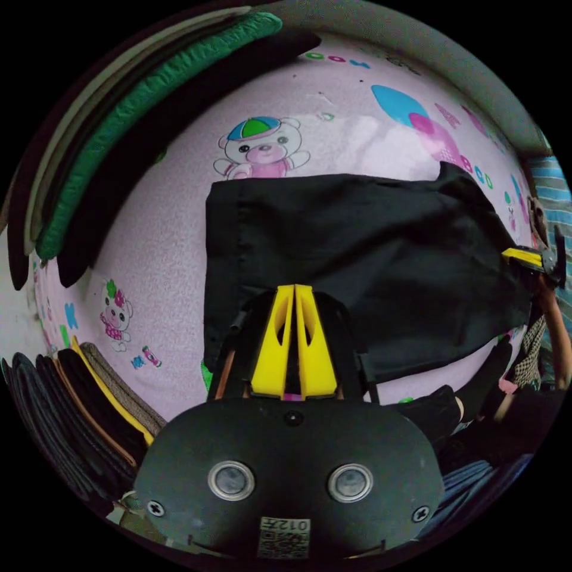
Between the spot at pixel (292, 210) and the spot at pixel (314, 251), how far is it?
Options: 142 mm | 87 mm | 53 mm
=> 53 mm
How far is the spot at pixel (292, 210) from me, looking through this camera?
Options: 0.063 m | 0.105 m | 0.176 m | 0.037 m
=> 0.176 m
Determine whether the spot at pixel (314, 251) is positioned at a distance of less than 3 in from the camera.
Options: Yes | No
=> No
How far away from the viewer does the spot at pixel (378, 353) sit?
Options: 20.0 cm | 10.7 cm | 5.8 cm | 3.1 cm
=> 20.0 cm
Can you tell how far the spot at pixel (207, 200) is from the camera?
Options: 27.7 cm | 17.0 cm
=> 17.0 cm
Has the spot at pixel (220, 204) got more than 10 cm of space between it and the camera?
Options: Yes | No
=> Yes
